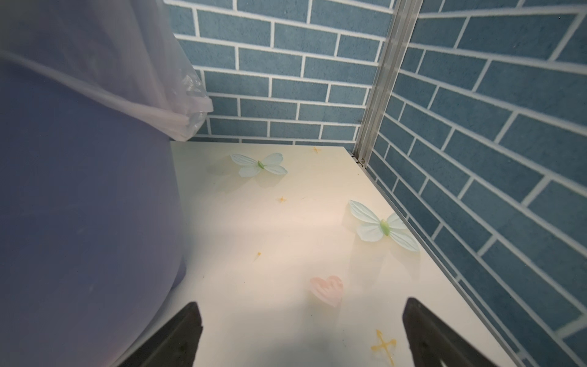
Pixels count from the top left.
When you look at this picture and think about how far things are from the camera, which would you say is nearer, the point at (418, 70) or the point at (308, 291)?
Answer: the point at (308, 291)
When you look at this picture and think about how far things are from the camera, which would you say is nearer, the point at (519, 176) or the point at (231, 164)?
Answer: the point at (519, 176)
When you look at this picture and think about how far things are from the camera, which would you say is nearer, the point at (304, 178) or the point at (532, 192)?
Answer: the point at (532, 192)
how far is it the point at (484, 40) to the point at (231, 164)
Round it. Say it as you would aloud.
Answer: forty-one centimetres
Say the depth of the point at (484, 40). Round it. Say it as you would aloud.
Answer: twenty-seven centimetres
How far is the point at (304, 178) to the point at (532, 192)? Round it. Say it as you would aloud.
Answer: twenty-nine centimetres
